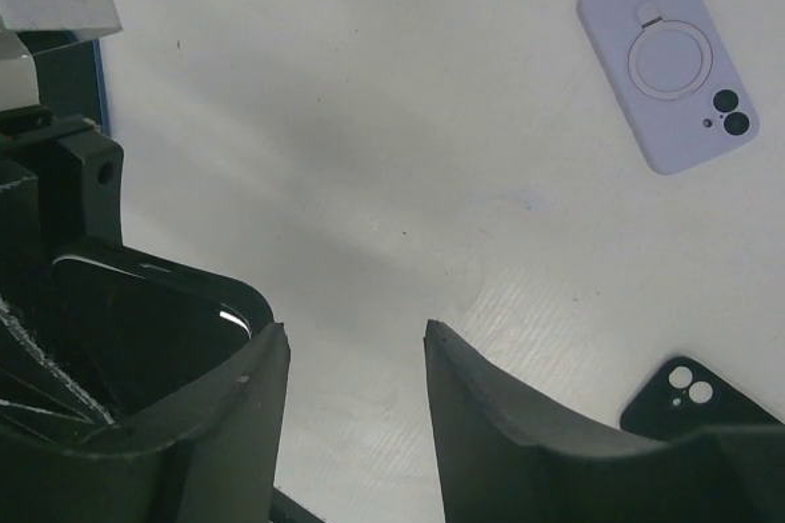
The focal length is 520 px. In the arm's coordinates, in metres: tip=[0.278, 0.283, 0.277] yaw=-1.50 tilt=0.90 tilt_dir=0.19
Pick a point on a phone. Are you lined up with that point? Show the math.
Phone: at (671, 71)
Going straight down, the gripper lands at: (408, 297)
Gap right in the image ≈ 0.190 m
Gap up in the image ≈ 0.163 m
Image right, in the arm's axes = (cos(yaw), sin(yaw)) = (cos(-1.50), sin(-1.50)) = (0.071, -0.997)
Image up, in the arm's axes = (-sin(yaw), cos(yaw)) = (0.997, 0.071)
Move = gap right × image right + gap up × image up = 0.190 × (0.071, -0.997) + 0.163 × (0.997, 0.071) = (0.176, -0.178) m
Goal = tip + move = (0.278, 0.283) + (0.176, -0.178) = (0.454, 0.105) m
Distance to move = √(0.176² + (-0.178)²) = 0.250 m
Lined up (within 0.02 m)? 0.250 ≥ 0.02, so no
